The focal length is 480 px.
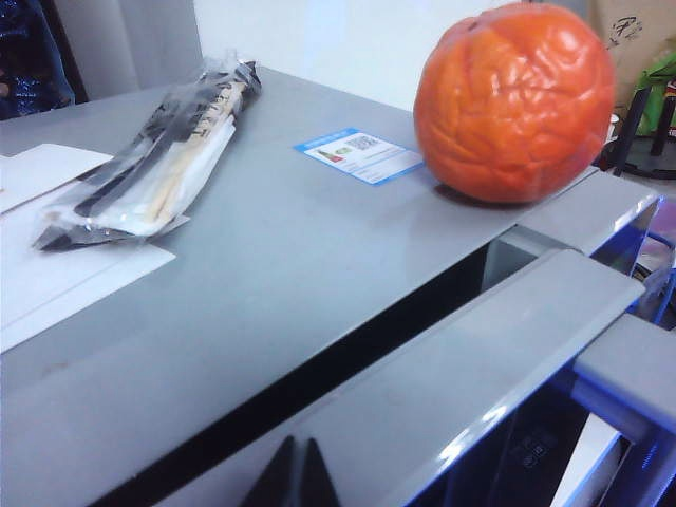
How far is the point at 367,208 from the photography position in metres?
0.203

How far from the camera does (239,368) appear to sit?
0.132 meters

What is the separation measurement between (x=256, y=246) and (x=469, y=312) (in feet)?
0.265

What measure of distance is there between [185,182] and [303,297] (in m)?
0.083

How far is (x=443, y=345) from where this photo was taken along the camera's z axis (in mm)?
139

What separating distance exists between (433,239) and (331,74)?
479 mm

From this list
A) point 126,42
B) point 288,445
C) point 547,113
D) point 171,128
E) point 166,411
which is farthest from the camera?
point 126,42

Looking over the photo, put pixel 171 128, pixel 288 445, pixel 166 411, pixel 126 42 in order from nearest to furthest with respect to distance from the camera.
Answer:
pixel 288 445, pixel 166 411, pixel 171 128, pixel 126 42

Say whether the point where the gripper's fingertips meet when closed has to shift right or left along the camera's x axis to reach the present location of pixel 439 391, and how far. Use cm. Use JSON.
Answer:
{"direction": "right", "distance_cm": 3.4}

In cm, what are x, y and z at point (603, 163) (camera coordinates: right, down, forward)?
(33.1, -11.8, 62.2)

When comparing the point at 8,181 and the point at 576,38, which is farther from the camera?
the point at 8,181

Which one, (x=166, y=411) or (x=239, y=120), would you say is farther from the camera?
(x=239, y=120)

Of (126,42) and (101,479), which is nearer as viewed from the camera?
(101,479)

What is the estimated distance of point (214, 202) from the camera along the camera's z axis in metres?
0.207

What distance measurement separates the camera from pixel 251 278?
0.536ft

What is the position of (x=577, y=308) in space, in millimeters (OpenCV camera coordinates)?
(73, 17, 153)

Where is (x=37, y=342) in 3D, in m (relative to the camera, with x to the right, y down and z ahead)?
(-0.089, 0.025, 0.138)

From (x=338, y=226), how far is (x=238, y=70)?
194mm

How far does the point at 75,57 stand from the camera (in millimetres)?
445

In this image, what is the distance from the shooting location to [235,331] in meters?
0.143

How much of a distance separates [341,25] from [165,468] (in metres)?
0.575

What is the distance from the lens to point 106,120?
11.49 inches

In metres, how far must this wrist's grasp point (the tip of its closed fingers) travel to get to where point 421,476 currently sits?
0.030

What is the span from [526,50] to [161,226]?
14.2 centimetres

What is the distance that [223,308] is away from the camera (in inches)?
5.93

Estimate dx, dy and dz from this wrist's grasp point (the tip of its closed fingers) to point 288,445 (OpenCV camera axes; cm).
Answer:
(-0.2, -0.2, -0.5)
